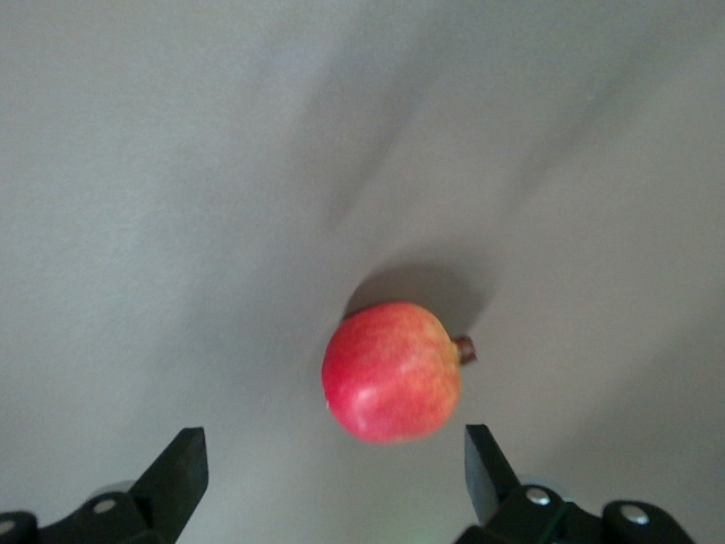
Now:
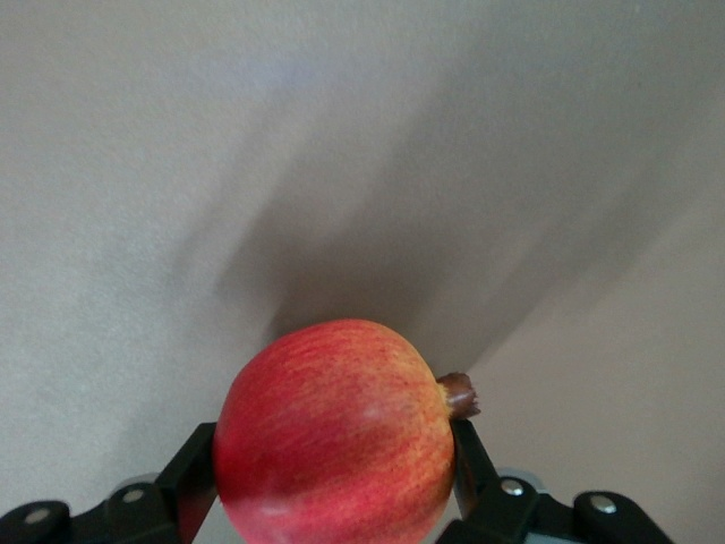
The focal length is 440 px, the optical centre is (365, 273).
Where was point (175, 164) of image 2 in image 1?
[293, 208]
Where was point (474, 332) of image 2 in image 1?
[478, 302]
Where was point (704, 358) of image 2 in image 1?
[634, 315]
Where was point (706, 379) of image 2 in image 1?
[636, 328]
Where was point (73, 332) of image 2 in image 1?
[227, 308]
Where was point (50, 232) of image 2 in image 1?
[217, 250]
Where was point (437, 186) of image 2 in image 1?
[456, 214]
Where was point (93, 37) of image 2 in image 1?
[248, 137]
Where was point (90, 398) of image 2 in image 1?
[235, 347]
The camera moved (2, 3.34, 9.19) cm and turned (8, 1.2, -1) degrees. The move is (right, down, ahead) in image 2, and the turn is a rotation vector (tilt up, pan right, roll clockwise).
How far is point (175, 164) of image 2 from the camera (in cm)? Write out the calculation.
In image 1: (293, 208)
Lens distortion: small
Without the rotation = (293, 208) rotated by (-8, -1.2, 1) degrees = (285, 268)
Shift in x = 285 - 175 = 110 px
Pixels from centre = 285 - 365 = -80 px
Depth = (focal length * move right - pixels from centre * move ahead) / shift = (440 * 2 - (-80) * 9.19) / 110 = (880 - (-735.2)) / 110 = 1615.2 / 110 = 14.7 cm
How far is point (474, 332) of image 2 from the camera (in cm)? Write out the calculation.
In image 1: (478, 302)
Lens distortion: small
Without the rotation = (478, 302) rotated by (-8, -1.2, 1) degrees = (469, 366)
Shift in y = 366 - 332 = 34 px
Pixels from centre = 366 - 273 = 93 px
Depth = (focal length * move down - pixels from centre * move ahead) / shift = (440 * 3.34 - 93 * 9.19) / 34 = (1469.6 - 854.67) / 34 = 614.93 / 34 = 18.1 cm
